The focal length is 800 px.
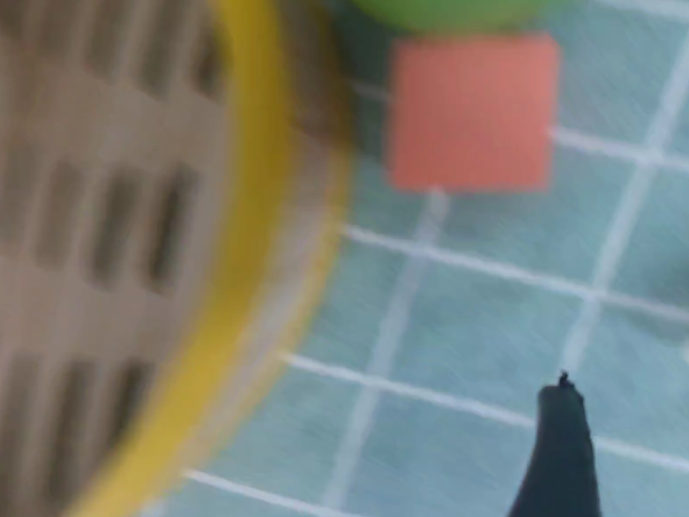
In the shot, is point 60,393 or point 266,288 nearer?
point 266,288

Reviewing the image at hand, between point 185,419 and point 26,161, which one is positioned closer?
point 185,419

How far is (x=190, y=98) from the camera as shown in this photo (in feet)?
0.663

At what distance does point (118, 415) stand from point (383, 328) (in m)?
0.071

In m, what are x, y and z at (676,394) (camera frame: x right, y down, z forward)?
(0.089, 0.037, 0.206)

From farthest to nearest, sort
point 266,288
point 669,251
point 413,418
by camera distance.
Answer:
point 413,418 → point 669,251 → point 266,288

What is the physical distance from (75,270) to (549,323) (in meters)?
0.123

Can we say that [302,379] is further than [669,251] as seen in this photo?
Yes

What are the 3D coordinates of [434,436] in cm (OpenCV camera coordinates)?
(2.5, 5.0, 22.3)

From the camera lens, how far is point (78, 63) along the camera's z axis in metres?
0.209

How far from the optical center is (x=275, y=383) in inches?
9.13

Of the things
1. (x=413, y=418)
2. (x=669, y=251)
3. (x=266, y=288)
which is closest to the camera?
(x=266, y=288)

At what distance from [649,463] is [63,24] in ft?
0.622

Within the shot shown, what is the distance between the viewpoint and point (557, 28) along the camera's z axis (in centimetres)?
20.7

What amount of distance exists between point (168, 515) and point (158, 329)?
2.66 inches

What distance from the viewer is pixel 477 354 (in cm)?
21.8

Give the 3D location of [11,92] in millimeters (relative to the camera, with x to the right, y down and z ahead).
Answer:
(-83, -42, 214)

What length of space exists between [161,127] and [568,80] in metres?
0.105

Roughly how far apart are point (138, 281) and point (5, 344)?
0.131 ft

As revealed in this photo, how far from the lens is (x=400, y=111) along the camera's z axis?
18.2 cm

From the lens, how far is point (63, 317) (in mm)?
214

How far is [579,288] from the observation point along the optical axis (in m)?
0.210

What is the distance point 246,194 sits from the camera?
0.159 meters
